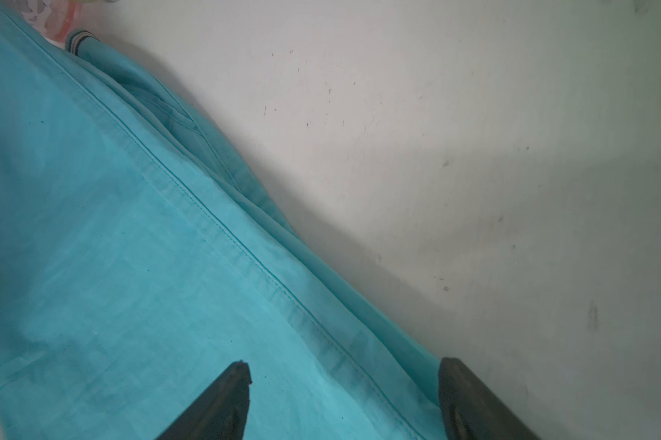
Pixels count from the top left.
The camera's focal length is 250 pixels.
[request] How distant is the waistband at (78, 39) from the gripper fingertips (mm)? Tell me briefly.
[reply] Distance from the claw tips to the waistband at (78, 39) is estimated at 305 mm.
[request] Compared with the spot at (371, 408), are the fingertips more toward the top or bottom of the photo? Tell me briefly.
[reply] The fingertips are closer to the top edge than the spot at (371, 408).
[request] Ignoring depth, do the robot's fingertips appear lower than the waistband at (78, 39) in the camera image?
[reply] Yes.
